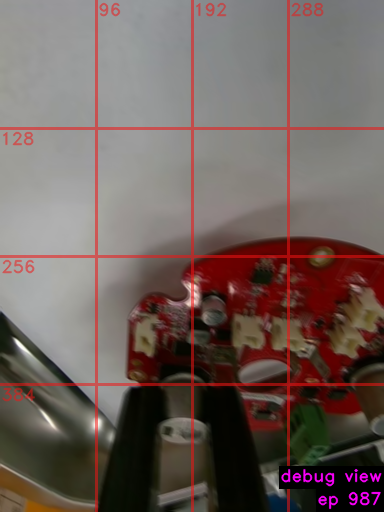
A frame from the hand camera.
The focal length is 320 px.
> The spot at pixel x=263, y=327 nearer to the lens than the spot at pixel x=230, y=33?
Nope.
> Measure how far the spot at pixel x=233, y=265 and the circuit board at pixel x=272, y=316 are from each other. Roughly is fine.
0.02 metres.
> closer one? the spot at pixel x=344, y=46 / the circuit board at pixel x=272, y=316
The spot at pixel x=344, y=46.
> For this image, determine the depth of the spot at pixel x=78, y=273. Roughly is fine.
0.10 metres.
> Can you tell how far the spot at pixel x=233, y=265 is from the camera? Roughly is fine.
0.09 metres.
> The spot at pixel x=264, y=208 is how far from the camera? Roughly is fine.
0.09 metres.
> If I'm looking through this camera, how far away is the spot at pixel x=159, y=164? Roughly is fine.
0.08 metres.
